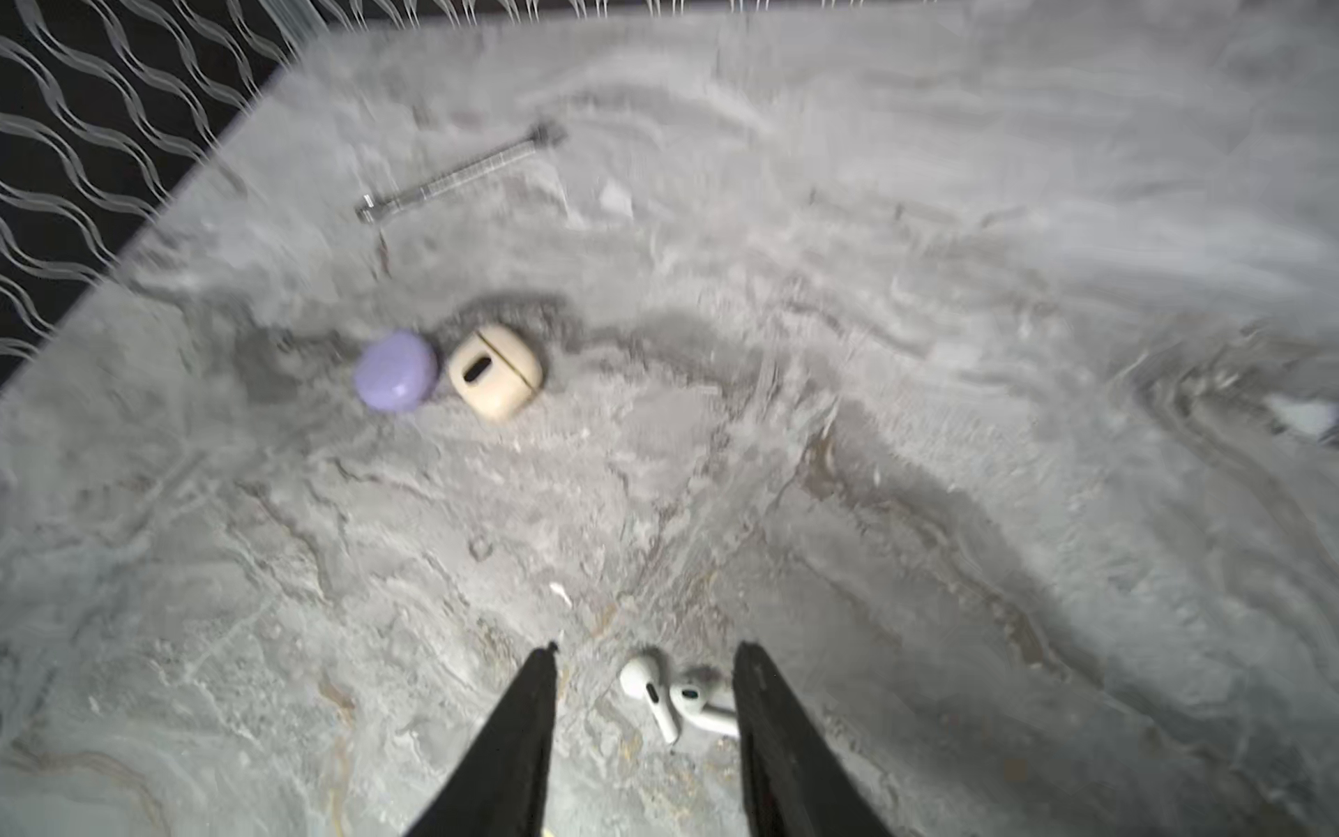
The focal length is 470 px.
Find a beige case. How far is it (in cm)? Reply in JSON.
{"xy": [495, 370], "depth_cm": 26.3}
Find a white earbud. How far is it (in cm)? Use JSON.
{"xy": [639, 678], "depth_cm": 19.6}
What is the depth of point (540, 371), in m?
0.274
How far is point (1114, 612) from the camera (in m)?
0.183
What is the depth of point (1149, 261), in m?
0.241
